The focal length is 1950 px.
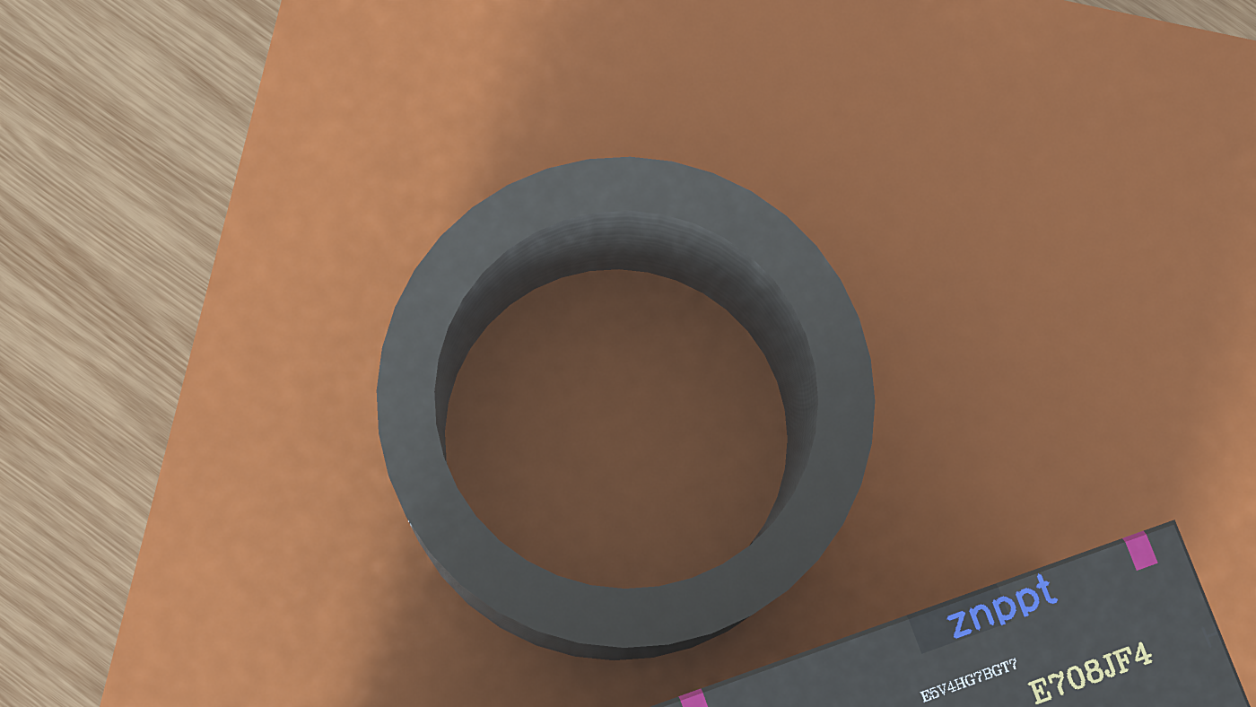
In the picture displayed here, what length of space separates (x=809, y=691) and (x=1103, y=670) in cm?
5.2

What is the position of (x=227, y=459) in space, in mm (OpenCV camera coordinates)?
(-88, 23, 428)

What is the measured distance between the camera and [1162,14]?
37.38 inches

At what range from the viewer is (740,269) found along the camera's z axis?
1.331 ft

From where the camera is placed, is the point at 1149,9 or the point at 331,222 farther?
the point at 1149,9

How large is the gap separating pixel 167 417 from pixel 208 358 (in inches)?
18.45

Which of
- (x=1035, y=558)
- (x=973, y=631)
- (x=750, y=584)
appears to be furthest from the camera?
(x=1035, y=558)

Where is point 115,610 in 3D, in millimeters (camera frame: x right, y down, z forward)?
(-228, 114, 867)

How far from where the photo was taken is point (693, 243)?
408mm

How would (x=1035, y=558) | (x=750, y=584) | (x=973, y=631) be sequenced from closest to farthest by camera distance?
(x=973, y=631), (x=750, y=584), (x=1035, y=558)

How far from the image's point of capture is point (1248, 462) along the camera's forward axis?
0.439m

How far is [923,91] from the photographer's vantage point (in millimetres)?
453

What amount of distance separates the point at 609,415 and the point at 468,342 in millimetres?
35

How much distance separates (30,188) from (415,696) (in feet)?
1.829

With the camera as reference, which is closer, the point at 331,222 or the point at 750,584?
the point at 750,584

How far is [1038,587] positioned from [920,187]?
13.1 cm

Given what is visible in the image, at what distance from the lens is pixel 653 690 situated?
422 mm

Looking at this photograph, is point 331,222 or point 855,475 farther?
point 331,222

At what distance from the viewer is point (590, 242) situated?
0.416m

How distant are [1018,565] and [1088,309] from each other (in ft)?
0.200

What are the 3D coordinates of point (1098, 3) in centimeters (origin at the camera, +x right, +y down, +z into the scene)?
(22.9, -17.0, 94.9)

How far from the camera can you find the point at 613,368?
43.6 centimetres

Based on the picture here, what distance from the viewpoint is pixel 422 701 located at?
419 mm
